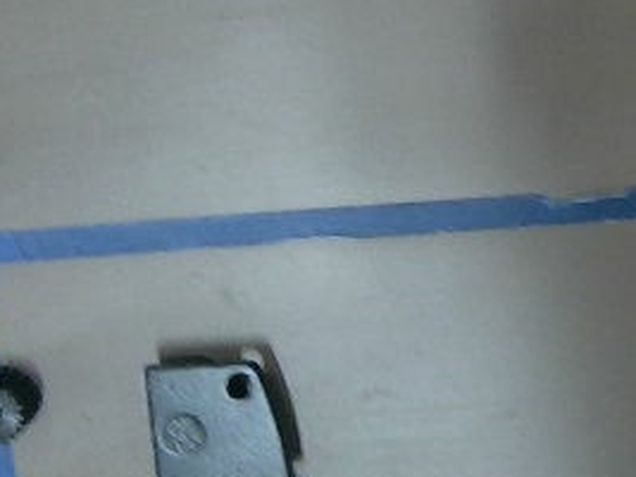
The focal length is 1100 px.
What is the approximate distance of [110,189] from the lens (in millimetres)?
334

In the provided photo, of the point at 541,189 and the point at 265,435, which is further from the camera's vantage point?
the point at 265,435

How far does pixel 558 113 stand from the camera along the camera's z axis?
0.302 m

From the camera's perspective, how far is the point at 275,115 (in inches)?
12.50

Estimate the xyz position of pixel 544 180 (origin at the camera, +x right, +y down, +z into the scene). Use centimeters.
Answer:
(6.4, -1.6, 30.9)

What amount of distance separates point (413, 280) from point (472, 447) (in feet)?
0.186

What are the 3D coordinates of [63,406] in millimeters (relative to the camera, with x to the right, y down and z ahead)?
(-77, 51, 361)

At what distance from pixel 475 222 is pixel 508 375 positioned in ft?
0.160

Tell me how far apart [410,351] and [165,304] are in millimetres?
75

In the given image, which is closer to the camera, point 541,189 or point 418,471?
point 541,189

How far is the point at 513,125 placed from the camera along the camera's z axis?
30.5 cm

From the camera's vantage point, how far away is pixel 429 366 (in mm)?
333

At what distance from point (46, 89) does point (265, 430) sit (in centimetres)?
11.8

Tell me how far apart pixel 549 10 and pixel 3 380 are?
0.648 feet

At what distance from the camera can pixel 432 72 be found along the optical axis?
0.305m

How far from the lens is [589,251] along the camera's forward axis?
313 millimetres

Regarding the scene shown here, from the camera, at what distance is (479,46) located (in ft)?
0.984

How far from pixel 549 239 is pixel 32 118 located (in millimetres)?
153

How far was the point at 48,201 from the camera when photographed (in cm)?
33.9

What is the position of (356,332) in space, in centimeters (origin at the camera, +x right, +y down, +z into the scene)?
(1.2, 2.8, 33.5)
